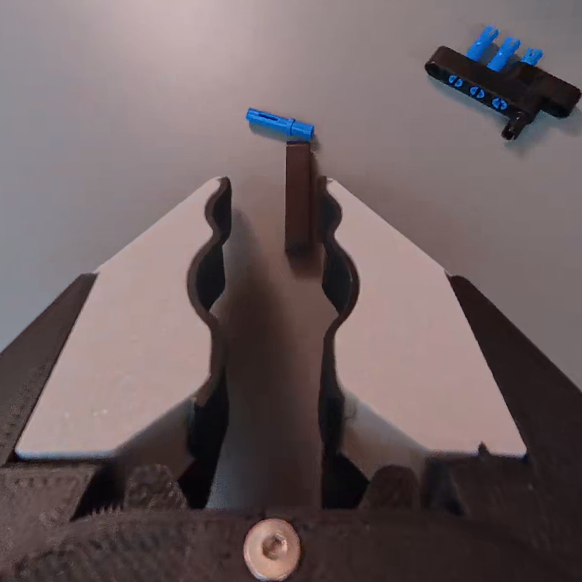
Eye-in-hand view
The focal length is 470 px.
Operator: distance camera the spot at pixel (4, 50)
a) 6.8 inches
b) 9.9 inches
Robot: a
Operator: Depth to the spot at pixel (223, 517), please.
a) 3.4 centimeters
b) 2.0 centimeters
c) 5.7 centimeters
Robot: c
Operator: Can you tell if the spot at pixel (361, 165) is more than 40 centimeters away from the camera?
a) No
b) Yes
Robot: a
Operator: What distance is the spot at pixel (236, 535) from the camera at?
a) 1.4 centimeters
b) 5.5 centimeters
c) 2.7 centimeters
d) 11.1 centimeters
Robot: b
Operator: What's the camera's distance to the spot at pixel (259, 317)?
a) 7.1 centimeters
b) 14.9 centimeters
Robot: b
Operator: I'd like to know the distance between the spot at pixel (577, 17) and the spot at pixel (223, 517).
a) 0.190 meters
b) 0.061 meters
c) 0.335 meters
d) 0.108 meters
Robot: a
